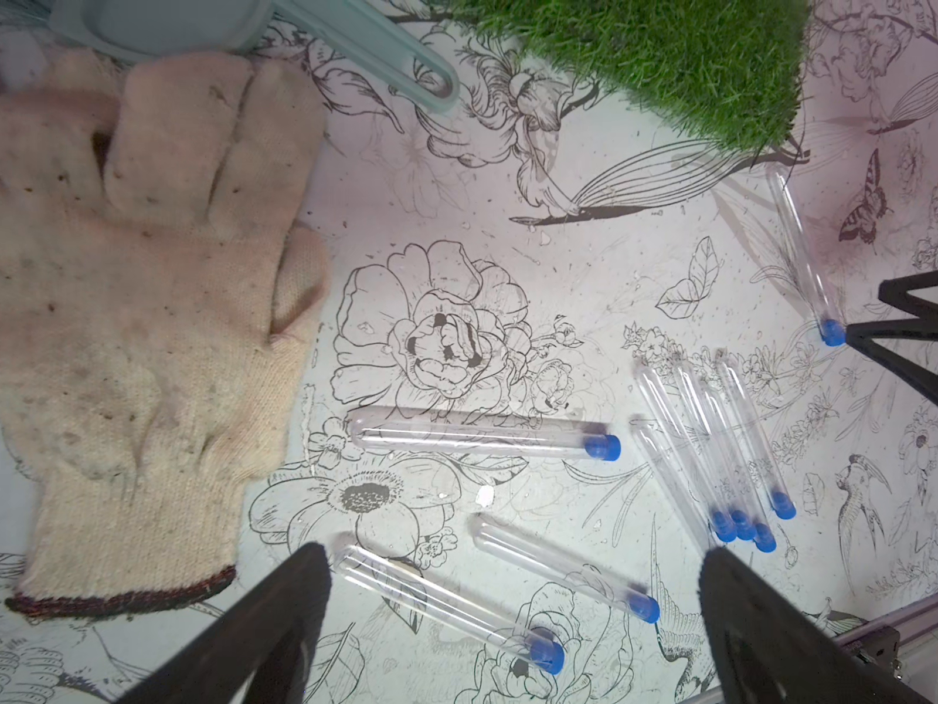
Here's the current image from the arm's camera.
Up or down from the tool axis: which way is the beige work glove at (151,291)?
You'd move up.

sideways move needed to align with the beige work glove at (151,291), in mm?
138 mm left.

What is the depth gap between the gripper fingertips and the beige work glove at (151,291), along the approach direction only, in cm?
That'd be 8 cm.

